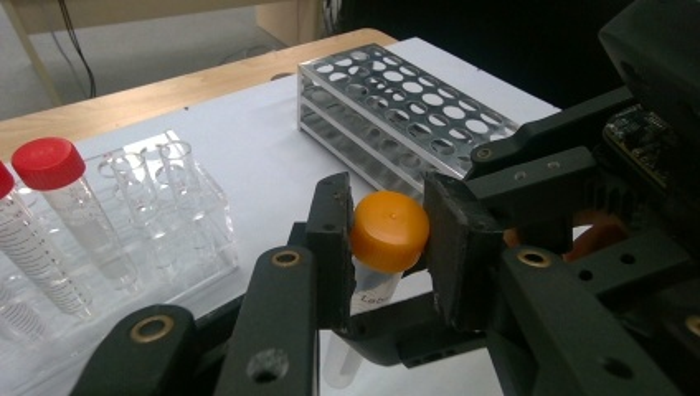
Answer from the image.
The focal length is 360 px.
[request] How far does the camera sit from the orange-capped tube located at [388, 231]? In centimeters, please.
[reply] approximately 9.1 cm
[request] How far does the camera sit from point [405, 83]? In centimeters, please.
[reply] approximately 32.6 cm
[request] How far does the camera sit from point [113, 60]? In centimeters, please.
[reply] approximately 173.2 cm
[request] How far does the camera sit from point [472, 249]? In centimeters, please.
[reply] approximately 7.5 cm
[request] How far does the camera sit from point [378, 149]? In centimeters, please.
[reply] approximately 30.3 cm
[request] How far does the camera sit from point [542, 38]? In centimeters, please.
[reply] approximately 95.6 cm
